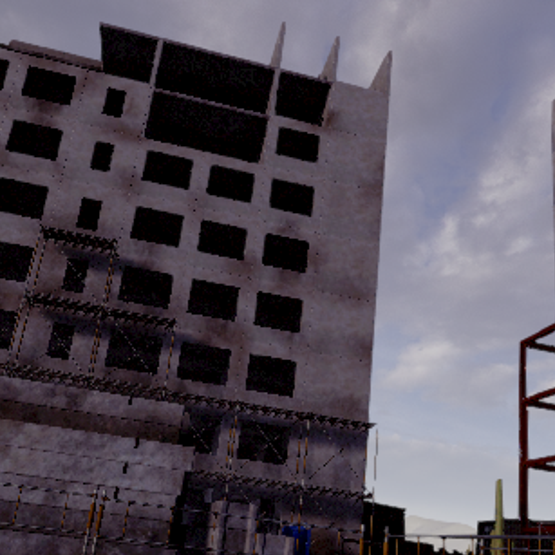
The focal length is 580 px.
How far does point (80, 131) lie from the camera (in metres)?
37.1

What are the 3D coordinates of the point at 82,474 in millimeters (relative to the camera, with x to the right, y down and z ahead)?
(-2815, 2829, 7858)

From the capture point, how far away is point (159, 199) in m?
36.5

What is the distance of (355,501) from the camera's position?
31.3 m

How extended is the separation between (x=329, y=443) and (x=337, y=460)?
102cm

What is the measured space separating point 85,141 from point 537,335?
30.5 metres

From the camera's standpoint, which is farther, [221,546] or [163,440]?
[163,440]

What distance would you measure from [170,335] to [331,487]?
1264 centimetres

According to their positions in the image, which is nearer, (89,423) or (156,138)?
(89,423)

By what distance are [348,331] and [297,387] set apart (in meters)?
4.95

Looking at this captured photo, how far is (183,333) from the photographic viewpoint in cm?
3323

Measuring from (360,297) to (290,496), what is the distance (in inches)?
520

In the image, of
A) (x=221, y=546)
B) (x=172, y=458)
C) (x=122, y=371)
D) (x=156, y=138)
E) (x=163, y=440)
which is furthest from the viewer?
(x=156, y=138)

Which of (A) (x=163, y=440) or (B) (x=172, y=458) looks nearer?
(B) (x=172, y=458)

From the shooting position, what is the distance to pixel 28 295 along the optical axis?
99.5 feet

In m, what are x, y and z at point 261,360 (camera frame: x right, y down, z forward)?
(-1.07, 5.36, 36.17)

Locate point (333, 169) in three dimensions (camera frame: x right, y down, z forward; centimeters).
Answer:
(363, -686, 4042)

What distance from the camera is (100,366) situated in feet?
103

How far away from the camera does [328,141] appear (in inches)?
1622

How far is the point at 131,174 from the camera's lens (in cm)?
3671

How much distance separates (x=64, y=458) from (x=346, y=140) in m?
36.4

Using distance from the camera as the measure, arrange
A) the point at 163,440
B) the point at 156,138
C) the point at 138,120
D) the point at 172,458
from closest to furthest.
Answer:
the point at 172,458
the point at 163,440
the point at 138,120
the point at 156,138

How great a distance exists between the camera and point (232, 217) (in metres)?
37.1
